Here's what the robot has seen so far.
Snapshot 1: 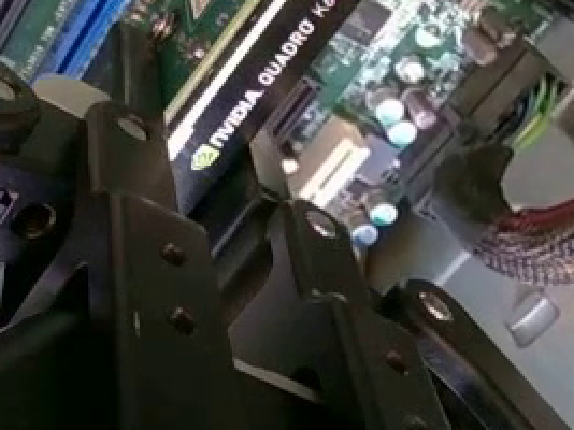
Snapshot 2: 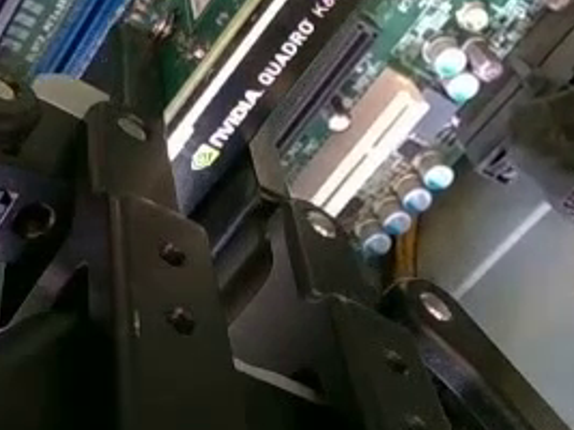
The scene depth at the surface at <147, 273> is 0.09m.
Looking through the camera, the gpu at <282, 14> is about 0.12m away.
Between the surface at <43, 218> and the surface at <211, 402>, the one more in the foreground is the surface at <211, 402>.
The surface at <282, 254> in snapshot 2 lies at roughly 0.12m from the camera.
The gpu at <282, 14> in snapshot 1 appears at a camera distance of 0.12m.
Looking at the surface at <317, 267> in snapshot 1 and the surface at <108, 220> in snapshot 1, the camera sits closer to the surface at <108, 220> in snapshot 1.
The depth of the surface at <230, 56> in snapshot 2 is 0.12m.
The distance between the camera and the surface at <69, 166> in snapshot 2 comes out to 0.11m.
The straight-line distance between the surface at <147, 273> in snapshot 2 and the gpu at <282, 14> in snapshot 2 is 0.05m.
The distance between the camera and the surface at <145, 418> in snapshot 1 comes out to 0.07m.
